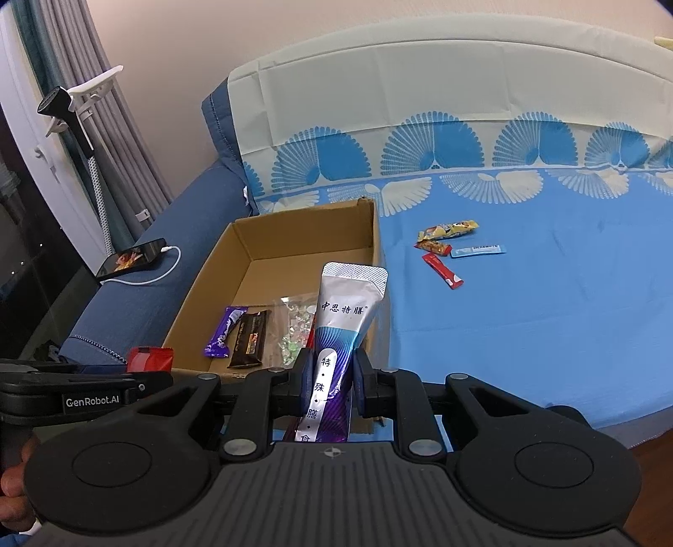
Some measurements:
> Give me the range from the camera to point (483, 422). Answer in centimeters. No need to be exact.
It's roughly 6 cm from the lens.
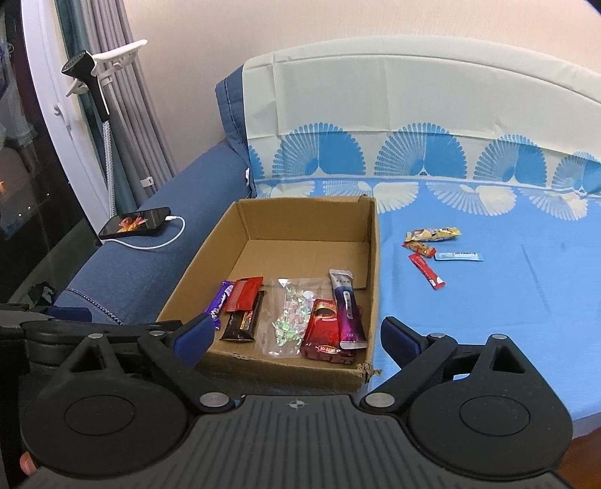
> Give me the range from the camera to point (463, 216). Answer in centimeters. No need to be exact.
It's roughly 59 cm from the lens.
